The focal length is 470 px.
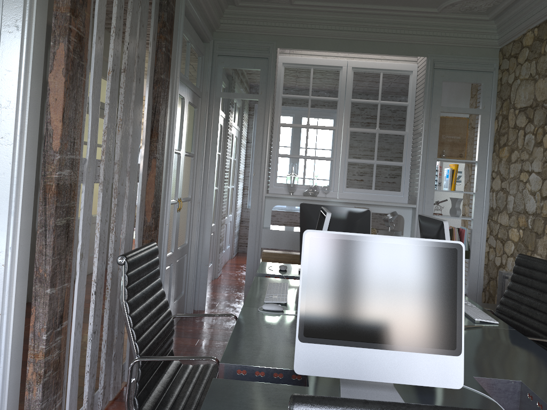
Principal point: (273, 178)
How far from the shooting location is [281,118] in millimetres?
5048

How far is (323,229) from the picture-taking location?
7.63 ft

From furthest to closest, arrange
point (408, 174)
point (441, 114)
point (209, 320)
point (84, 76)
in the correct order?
point (441, 114), point (408, 174), point (209, 320), point (84, 76)

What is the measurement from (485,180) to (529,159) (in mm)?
753

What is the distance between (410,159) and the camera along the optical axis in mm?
4956

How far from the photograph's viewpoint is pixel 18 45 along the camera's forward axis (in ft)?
6.93

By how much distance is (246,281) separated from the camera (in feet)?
15.4

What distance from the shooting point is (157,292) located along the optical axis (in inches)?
85.8

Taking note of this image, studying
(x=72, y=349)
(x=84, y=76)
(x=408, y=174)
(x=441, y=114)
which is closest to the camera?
(x=84, y=76)

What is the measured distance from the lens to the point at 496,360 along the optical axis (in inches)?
70.9

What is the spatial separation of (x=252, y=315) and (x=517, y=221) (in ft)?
9.27

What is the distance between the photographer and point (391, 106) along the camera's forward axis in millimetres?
4993

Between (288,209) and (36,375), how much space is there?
6.84 meters

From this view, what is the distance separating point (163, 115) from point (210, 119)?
1.51 meters

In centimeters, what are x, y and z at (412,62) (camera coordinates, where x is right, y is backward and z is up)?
(146, -500, 123)

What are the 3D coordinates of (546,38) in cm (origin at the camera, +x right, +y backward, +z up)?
(215, -372, 110)

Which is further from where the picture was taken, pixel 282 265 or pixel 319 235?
pixel 282 265

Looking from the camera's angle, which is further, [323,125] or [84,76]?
[323,125]

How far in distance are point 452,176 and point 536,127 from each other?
108 centimetres

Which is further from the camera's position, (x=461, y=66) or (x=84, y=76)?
(x=461, y=66)

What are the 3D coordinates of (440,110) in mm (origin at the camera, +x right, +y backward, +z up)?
(1629, -4614, 662)

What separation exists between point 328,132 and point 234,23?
1.46 meters

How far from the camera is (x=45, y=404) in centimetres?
187
